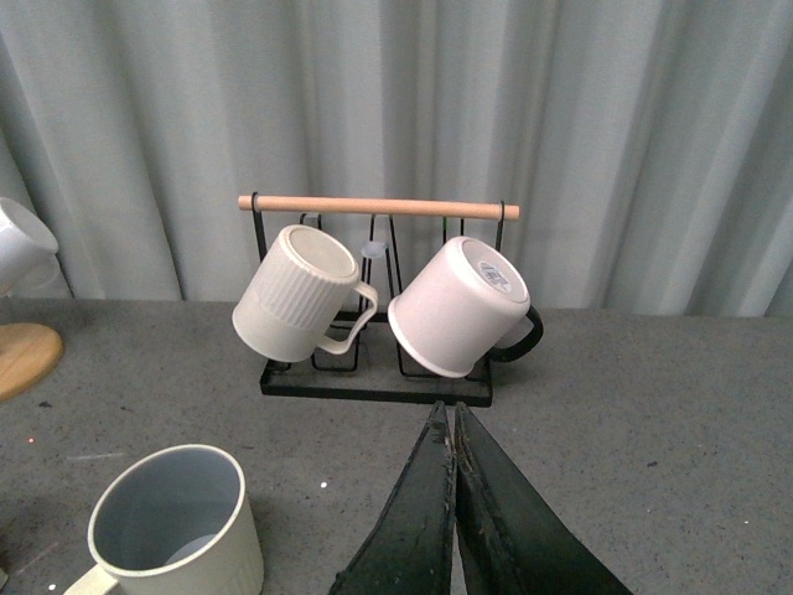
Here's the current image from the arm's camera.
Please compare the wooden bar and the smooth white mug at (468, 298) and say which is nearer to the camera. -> the smooth white mug
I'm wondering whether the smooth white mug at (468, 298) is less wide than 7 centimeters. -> no
